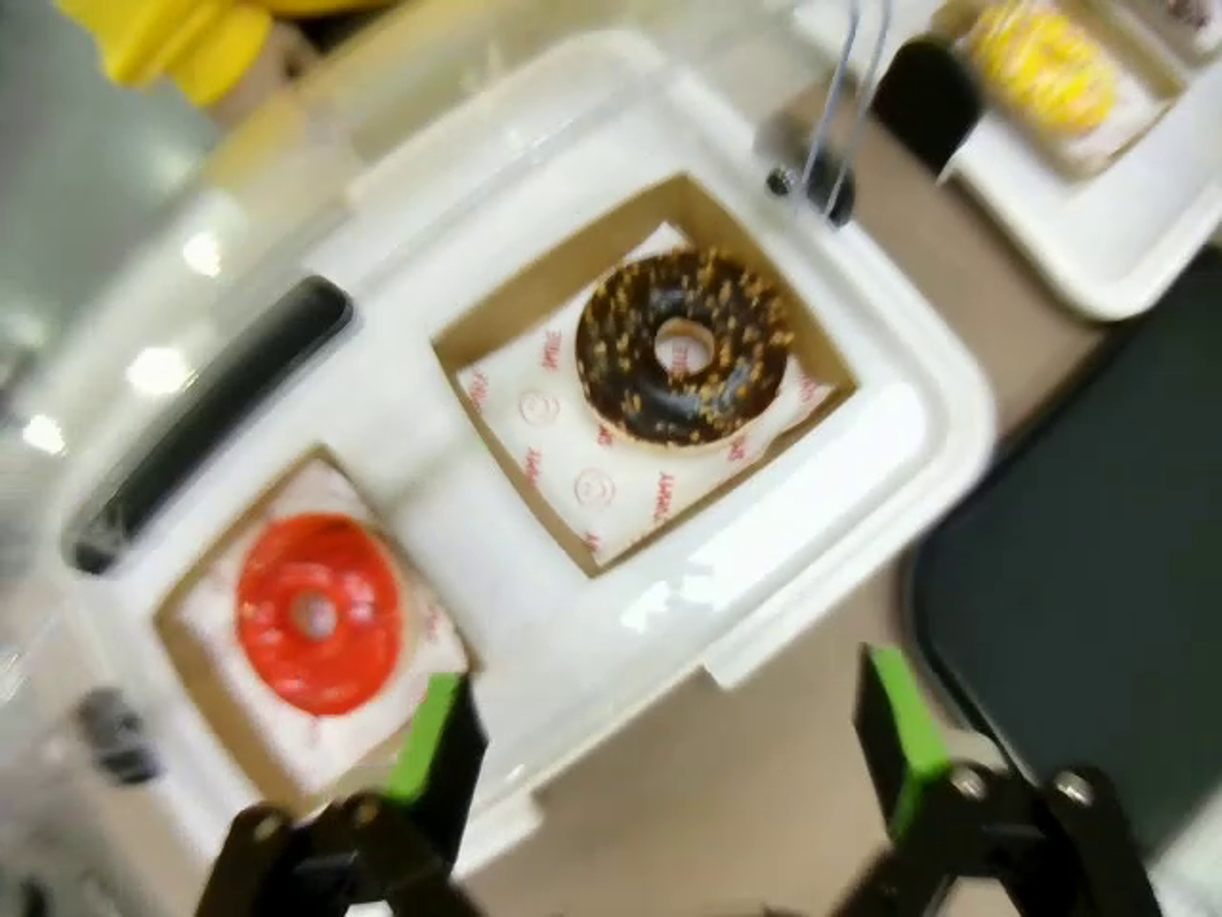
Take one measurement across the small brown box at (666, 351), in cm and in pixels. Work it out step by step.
True span: about 15.0 cm
Opposite edges: (500, 467), (780, 273)
Span in the image = sqrt((780 - 500)^2 + (467 - 273)^2) = 341 px
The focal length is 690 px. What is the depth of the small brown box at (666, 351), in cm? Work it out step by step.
Distance = focal length * true span / span in the image = 690 * 15.0 / 341 = 30.4 cm
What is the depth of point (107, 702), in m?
0.28
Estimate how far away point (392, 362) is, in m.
0.33
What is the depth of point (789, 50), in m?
0.33
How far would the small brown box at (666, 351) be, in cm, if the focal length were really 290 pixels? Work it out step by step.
Distance = focal length * true span / span in the image = 290 * 15.0 / 341 = 12.8 cm
